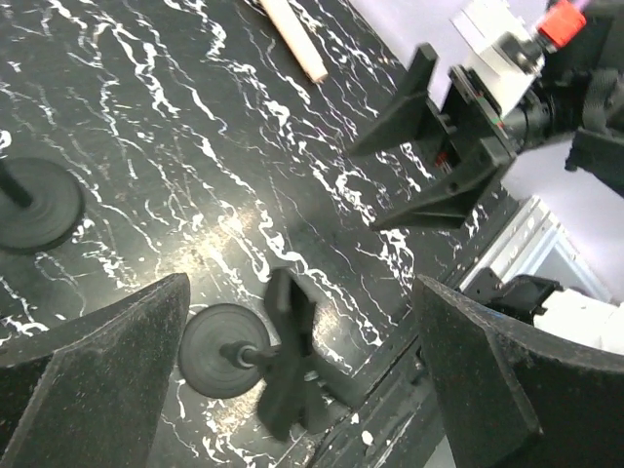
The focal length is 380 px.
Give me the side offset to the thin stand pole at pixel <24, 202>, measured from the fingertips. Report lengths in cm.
Left 29.8 cm.
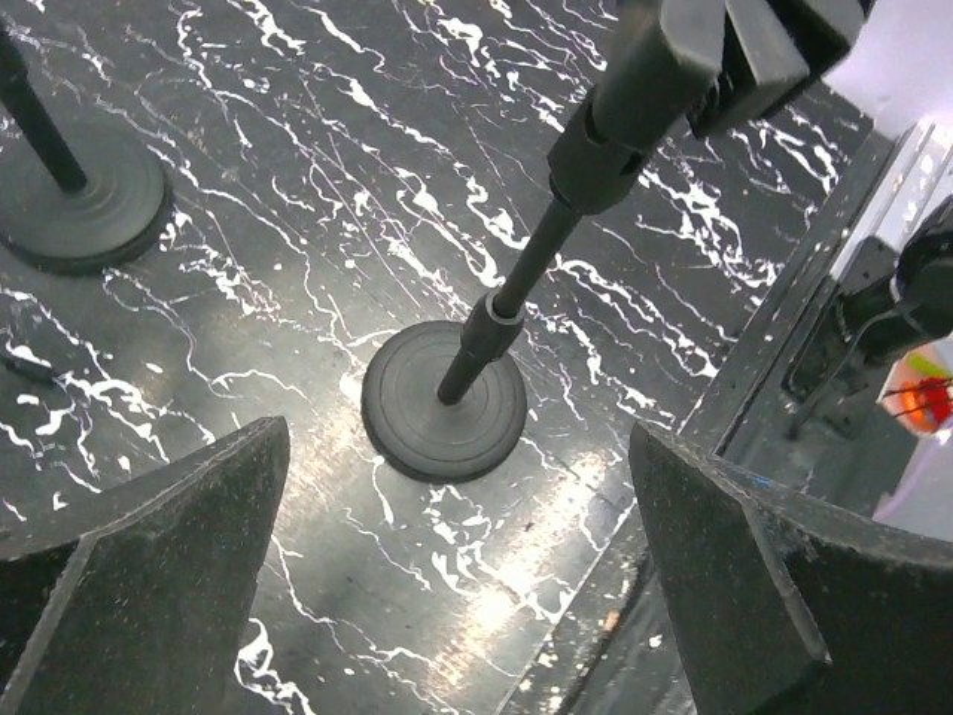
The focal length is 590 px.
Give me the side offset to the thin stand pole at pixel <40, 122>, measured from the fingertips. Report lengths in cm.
Left 23.3 cm.
